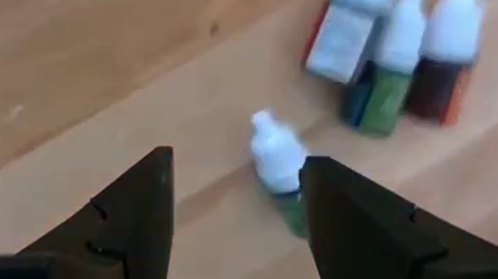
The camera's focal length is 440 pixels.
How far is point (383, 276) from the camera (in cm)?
6.8
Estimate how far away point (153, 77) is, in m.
0.134
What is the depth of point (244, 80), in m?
0.142
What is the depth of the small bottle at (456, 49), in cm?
14.7
